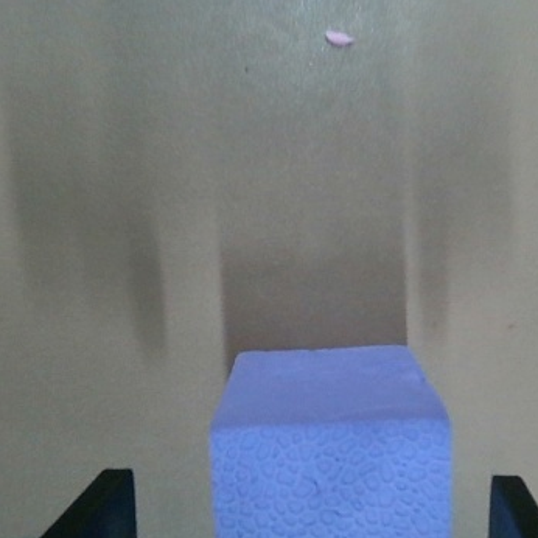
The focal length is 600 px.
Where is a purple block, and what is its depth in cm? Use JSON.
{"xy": [331, 440], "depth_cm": 14.6}
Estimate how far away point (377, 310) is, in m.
0.205
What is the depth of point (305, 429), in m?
0.146
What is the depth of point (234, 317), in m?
0.202
